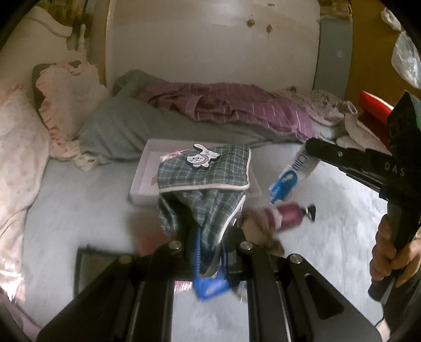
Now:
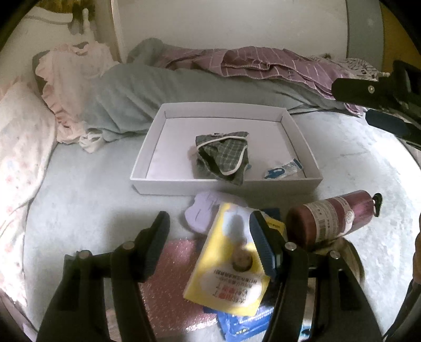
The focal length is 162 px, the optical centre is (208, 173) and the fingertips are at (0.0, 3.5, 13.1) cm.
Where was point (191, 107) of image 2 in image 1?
[170, 144]
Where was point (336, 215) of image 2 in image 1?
[267, 219]
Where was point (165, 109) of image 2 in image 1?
[150, 144]
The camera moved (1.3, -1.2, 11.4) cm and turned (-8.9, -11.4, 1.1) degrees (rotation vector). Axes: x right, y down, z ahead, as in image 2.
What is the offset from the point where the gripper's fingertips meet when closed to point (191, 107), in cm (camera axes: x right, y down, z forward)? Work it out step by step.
Same point in image 1: (170, 144)
Lens distortion: too large to triangulate
Depth ≈ 31.3 cm
Right of the camera ≈ -3.5 cm
Down from the camera ≈ -13.5 cm
From the fingertips = (right, down, depth) − fingertips = (-3.5, -13.5, 31.3) − (0.0, 3.5, 13.1) = (-3.5, -17.0, 18.2) cm
Is that point where the fingertips would close? no
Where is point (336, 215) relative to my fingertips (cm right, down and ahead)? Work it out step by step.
Same point in image 1: (267, 219)
Lens distortion: too large to triangulate
Depth ≈ 13.1 cm
Right of the camera ≈ 13.9 cm
Down from the camera ≈ 4.6 cm
From the fingertips = (right, down, depth) − fingertips = (13.9, 4.6, 13.1) − (0.0, 3.5, 13.1) = (13.9, 1.1, 0.0) cm
Is that point where the fingertips would close? no
